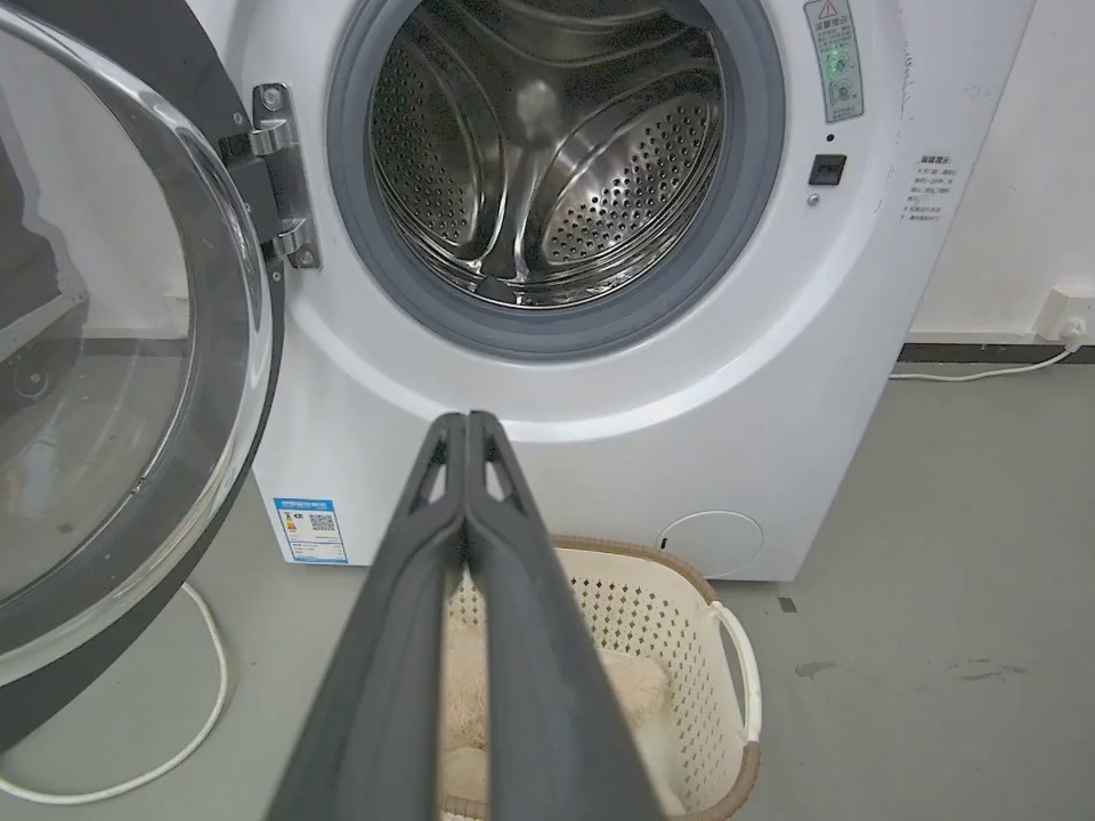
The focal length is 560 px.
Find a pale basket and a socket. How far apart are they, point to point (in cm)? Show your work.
Pale basket: pixel (655, 614), depth ≈ 54.7 cm
Socket: pixel (1081, 303), depth ≈ 92.7 cm
Gap across the image ≈ 96.6 cm
Depth gap = 92.7 - 54.7 = 38.0 cm
Distance = √(gap across the image² + depth gap²) = √(96.6² + 38.0²) = 103.8 cm
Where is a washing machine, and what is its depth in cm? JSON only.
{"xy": [346, 201], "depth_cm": 44.7}
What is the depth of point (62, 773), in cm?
52.2
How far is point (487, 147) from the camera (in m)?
0.74
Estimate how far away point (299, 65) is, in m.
0.40
